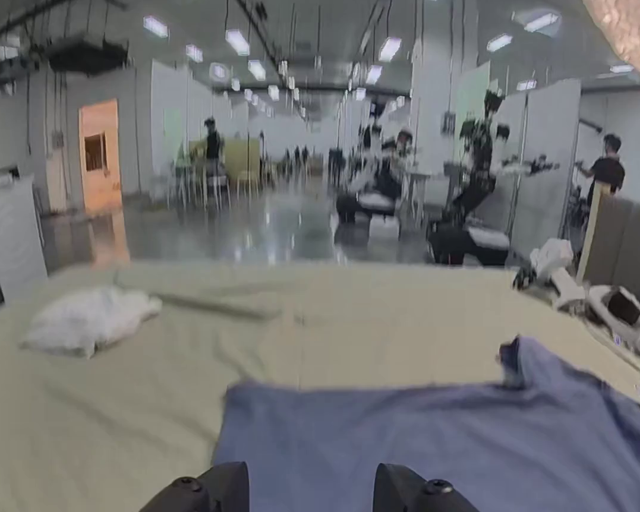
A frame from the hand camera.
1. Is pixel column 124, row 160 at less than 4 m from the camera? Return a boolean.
false
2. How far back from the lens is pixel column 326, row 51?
It's roughly 6.444 m from the lens.
